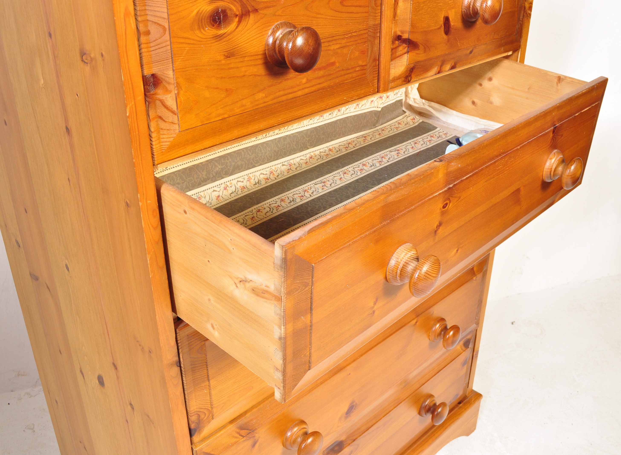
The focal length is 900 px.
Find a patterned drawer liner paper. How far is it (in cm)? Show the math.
Position in the image: (309, 166)
Edge pixels: (160, 178), (446, 131)
Size in pixels = sqrt((446 - 160)^2 + (178 - 131)^2) = 290 px
Actual size: about 52.7 cm
Depth = focal length * actual size / size in pixels = 900 * 52.7 / 290 = 163.6 cm
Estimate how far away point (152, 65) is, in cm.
110.7
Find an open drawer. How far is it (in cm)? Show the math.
Position in the image: (365, 233)
Edge pixels: (200, 332), (601, 99)
Size in pixels = sqrt((601 - 200)^2 + (332 - 99)^2) = 464 px
Actual size: about 62.4 cm
Depth = focal length * actual size / size in pixels = 900 * 62.4 / 464 = 121.0 cm
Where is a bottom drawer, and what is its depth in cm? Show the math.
Position in the image: (369, 379)
Edge pixels: (196, 454), (479, 312)
Size in pixels = sqrt((479 - 196)^2 + (454 - 312)^2) = 317 px
Actual size: about 60.1 cm
Depth = focal length * actual size / size in pixels = 900 * 60.1 / 317 = 170.6 cm
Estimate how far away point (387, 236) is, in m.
1.19
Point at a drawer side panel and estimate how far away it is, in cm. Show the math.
Position in the image: (224, 282)
Edge pixels: (164, 184), (280, 386)
Size in pixels = sqrt((280 - 164)^2 + (386 - 184)^2) = 233 px
Actual size: about 30.1 cm
Depth = focal length * actual size / size in pixels = 900 * 30.1 / 233 = 116.3 cm
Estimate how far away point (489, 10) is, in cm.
143.6
